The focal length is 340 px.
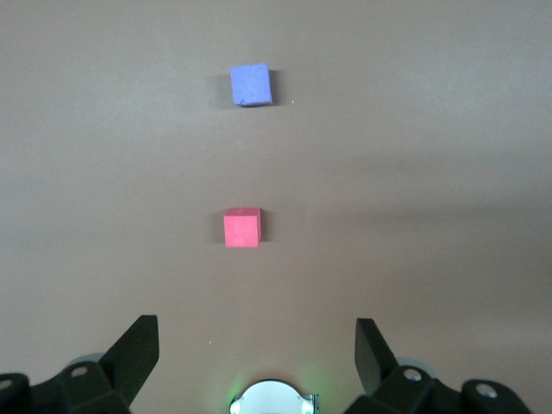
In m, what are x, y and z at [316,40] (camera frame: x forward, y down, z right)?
(0.578, -0.295, 0.066)

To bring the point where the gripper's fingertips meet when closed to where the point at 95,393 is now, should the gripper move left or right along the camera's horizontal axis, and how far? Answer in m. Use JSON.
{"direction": "left", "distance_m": 0.041}

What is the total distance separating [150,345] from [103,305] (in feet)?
2.223

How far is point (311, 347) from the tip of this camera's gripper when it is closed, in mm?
616

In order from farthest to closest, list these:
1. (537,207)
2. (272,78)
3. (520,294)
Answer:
(520,294) > (537,207) > (272,78)

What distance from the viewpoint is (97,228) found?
0.676 m

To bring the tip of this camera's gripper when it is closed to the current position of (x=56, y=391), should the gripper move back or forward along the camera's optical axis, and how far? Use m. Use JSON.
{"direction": "back", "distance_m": 0.065}

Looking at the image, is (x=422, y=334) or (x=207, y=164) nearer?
(x=207, y=164)

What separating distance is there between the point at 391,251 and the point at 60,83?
2.305 ft

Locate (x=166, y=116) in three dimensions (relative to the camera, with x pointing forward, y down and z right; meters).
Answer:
(0.618, -0.174, -0.209)

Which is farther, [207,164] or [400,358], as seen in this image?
[400,358]

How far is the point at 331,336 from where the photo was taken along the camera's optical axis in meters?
0.719

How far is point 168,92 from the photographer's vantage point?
0.607 meters

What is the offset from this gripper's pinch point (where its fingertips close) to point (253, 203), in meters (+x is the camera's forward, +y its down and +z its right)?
(0.489, -0.075, -0.039)

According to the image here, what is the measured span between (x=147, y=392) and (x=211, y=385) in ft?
0.506

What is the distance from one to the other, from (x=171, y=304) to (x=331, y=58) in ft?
1.917

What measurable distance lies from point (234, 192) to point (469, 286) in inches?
20.28

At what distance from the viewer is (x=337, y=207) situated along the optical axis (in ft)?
2.129

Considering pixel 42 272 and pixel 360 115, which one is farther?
pixel 42 272

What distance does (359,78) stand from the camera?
0.590 meters

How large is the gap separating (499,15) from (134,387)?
72.5cm

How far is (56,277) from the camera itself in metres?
0.707

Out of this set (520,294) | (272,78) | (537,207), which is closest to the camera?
(272,78)

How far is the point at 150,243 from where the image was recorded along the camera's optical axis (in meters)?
0.680

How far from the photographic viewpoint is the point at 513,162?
0.616m

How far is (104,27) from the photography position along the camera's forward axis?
0.583 meters

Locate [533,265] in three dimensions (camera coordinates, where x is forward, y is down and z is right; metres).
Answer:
(0.664, 0.109, 0.510)
